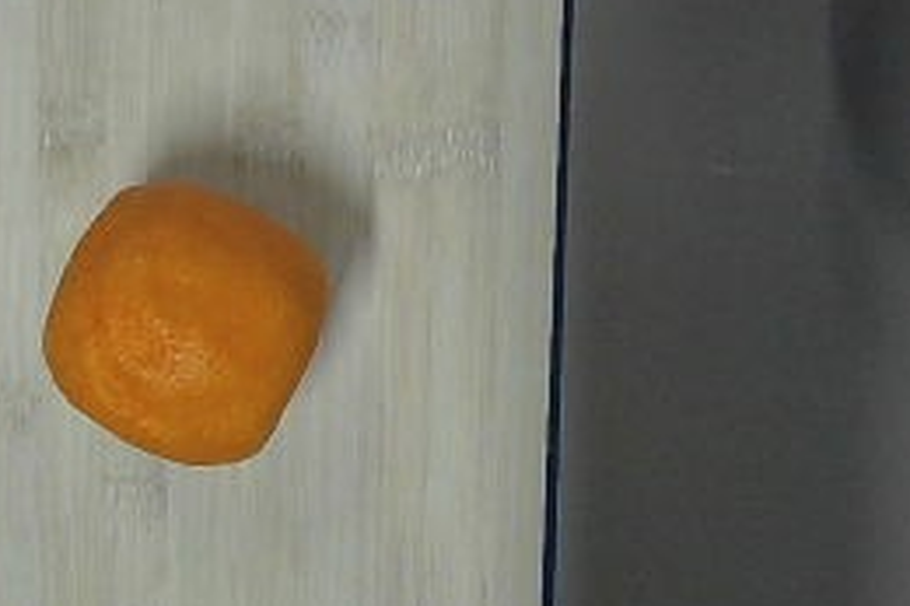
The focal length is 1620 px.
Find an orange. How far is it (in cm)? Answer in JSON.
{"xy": [194, 299], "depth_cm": 41.2}
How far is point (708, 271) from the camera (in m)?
0.484
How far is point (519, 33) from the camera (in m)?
0.465
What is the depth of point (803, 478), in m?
0.494
